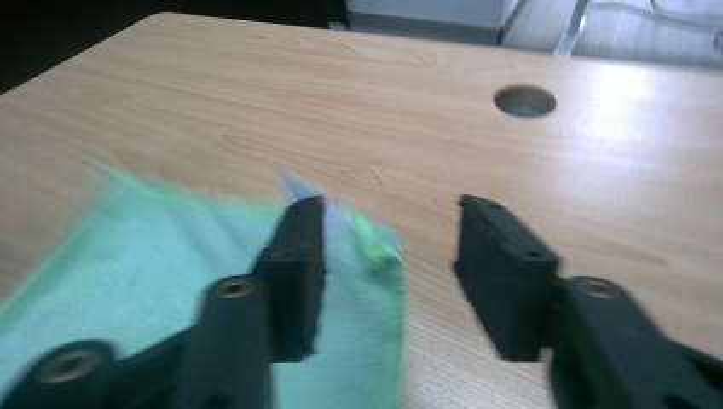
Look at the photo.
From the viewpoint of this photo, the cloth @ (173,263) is 24 centimeters away.
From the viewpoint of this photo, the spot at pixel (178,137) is 33 centimeters away.
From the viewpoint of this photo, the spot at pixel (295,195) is 27 centimeters away.
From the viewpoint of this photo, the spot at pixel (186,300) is 22 centimeters away.
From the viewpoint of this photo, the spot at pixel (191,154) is 31 centimeters away.
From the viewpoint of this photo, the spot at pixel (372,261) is 22 centimeters away.
